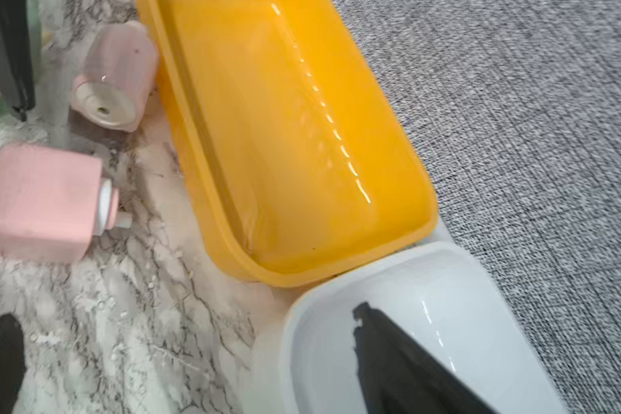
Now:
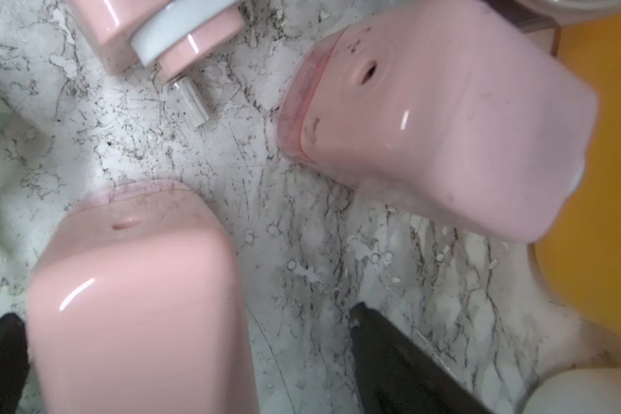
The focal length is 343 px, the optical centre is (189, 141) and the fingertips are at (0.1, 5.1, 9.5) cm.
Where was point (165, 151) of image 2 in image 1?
out of view
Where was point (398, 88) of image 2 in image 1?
out of view
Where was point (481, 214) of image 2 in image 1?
[54, 234]
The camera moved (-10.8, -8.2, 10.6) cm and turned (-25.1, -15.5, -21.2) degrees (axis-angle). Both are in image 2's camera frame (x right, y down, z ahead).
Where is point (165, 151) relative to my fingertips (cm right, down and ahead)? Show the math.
Match in image 1: out of view, so can't triangulate
Depth by eye ~ 16.2 cm
Right of the camera = (x - centre x) * depth / focal length = (165 - 189) * 16.2 / 343 = -1.1 cm
Down from the camera = (y - centre y) * depth / focal length = (151 - 141) * 16.2 / 343 = 0.5 cm
Offset = (right, down, depth) - fingertips = (-1.1, 0.5, 16.2) - (0.1, 5.1, 9.5) = (-1.2, -4.6, 6.7) cm
Between the fingers? no
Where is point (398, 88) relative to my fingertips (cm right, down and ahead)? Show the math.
Match in image 1: out of view, so can't triangulate
Depth by eye ~ 9.7 cm
Right of the camera = (x - centre x) * depth / focal length = (398 - 189) * 9.7 / 343 = 5.9 cm
Down from the camera = (y - centre y) * depth / focal length = (88 - 141) * 9.7 / 343 = -1.5 cm
Offset = (right, down, depth) - fingertips = (5.9, -1.5, 9.7) - (0.1, 5.1, 9.5) = (5.8, -6.6, 0.2) cm
Between the fingers? no
